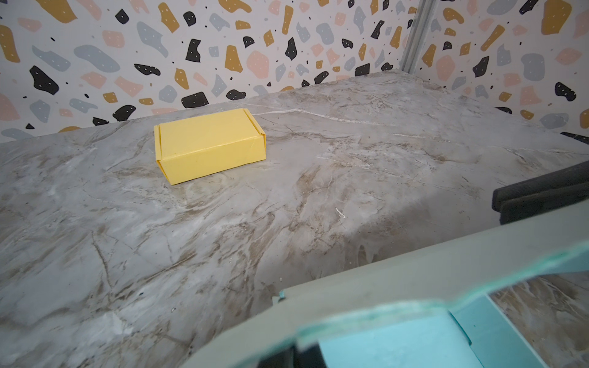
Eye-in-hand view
I need the length of the yellow box. Use centimeters. Use a full sentence. Answer: The overall length of the yellow box works out to 15.2 centimetres.
Range to the yellow box? Use centimeters. Use a full sentence. Answer: The yellow box is at a depth of 29.8 centimetres.
